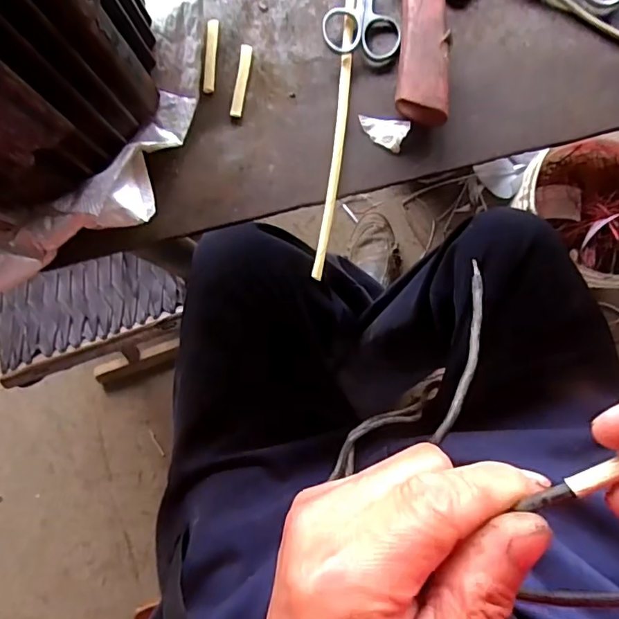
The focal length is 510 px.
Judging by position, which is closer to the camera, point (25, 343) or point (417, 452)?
point (417, 452)

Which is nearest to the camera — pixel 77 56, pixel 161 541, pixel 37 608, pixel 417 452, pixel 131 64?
pixel 417 452

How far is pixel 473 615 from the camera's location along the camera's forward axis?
0.491 feet

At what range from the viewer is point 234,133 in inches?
12.92

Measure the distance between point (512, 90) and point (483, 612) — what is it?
0.293 m

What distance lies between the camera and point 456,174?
0.974 m

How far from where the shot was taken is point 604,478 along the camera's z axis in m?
0.151

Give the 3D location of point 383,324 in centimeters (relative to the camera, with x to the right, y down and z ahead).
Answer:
(9.4, 1.9, 64.7)

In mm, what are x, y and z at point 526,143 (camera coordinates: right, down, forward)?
(133, -102, 316)

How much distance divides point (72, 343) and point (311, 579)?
636mm

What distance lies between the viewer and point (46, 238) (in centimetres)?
30.1

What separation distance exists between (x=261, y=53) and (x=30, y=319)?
1.788 feet

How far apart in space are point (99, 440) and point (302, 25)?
0.870 metres

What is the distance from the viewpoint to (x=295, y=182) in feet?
1.061

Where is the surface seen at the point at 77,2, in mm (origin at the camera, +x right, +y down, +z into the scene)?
(-103, -136, 228)

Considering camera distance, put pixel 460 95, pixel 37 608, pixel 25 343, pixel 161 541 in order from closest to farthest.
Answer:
1. pixel 460 95
2. pixel 161 541
3. pixel 25 343
4. pixel 37 608

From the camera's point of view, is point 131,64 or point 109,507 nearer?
point 131,64

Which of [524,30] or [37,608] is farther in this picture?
[37,608]

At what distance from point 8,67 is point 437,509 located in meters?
0.240

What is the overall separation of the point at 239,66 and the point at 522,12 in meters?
0.182

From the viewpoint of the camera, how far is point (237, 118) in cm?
32.9

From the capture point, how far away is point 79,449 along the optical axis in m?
0.980

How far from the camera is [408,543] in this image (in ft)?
0.488
